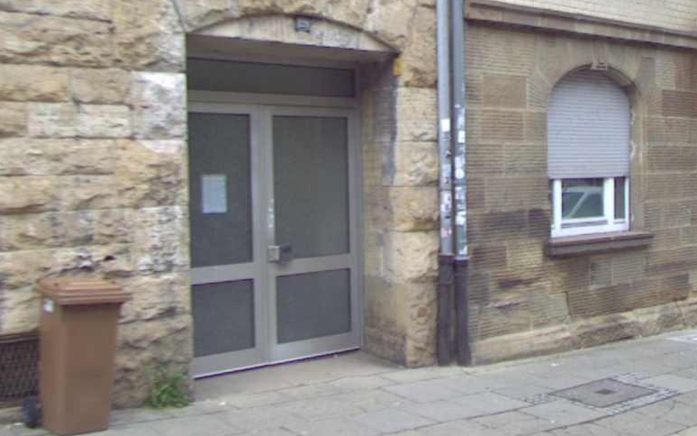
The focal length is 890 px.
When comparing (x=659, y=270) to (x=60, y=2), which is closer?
(x=60, y=2)

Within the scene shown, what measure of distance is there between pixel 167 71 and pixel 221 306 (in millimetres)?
2036

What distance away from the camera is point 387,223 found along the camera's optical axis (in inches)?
319

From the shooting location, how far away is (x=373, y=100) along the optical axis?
8186 millimetres

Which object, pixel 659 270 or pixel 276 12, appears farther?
pixel 659 270

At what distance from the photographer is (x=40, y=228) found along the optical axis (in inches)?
232

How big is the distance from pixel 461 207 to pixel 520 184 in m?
0.86

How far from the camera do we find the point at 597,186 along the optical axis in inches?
382

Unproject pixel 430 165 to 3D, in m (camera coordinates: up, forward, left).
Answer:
(0.46, 7.98, -0.74)

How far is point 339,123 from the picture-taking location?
8303 millimetres

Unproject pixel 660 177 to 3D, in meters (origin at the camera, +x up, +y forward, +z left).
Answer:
(0.45, 9.92, -3.52)

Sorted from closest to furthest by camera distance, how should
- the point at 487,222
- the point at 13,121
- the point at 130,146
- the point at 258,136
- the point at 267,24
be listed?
the point at 13,121 → the point at 130,146 → the point at 267,24 → the point at 258,136 → the point at 487,222

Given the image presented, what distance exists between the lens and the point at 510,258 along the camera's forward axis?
845 cm

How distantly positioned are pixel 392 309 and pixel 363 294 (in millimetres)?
415

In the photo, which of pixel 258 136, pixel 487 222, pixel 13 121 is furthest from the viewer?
pixel 487 222

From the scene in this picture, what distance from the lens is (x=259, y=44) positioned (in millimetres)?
7355

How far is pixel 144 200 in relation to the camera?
636 cm

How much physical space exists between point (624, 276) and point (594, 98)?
1.88 meters

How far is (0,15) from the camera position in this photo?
5.72 meters

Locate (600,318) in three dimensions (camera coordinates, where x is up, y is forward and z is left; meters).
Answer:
(-1.01, 9.27, -2.64)

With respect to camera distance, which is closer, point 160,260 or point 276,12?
point 160,260

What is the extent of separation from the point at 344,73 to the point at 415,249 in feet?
5.86

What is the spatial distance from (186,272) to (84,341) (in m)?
1.80
